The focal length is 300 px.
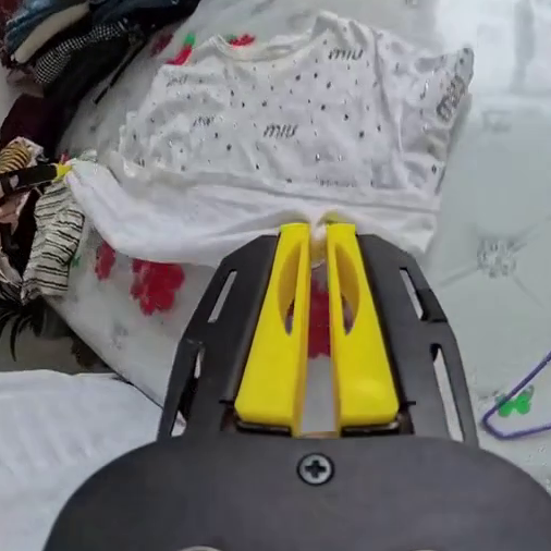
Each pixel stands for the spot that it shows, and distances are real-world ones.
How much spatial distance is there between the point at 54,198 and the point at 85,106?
44.2 centimetres

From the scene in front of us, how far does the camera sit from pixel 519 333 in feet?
0.861

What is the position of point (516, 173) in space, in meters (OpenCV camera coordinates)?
(0.282, -0.112, 0.274)

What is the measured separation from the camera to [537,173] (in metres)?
0.261

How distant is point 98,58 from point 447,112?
1216 millimetres

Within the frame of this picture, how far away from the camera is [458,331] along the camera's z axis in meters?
0.297

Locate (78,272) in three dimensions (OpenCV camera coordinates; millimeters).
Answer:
(-528, 6, 736)

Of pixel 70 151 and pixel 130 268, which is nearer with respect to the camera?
pixel 130 268

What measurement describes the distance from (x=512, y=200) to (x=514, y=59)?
224mm

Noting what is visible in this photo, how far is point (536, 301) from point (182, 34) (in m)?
1.028

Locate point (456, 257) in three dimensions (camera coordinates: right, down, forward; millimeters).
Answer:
(203, -16, 306)

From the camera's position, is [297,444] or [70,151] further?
[70,151]

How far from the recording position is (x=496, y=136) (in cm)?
28.8

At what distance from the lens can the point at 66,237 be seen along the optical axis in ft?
2.397

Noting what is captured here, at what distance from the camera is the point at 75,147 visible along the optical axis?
92.7cm

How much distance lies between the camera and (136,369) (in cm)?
54.8

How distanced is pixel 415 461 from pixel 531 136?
411 mm

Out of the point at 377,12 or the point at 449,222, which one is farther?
the point at 377,12

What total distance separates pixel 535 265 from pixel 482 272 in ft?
0.205

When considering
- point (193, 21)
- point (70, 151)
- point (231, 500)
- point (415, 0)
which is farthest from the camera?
point (70, 151)

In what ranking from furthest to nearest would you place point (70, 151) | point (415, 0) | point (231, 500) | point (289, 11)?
point (70, 151) → point (289, 11) → point (415, 0) → point (231, 500)

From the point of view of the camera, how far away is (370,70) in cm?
36.6

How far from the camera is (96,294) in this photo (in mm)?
668
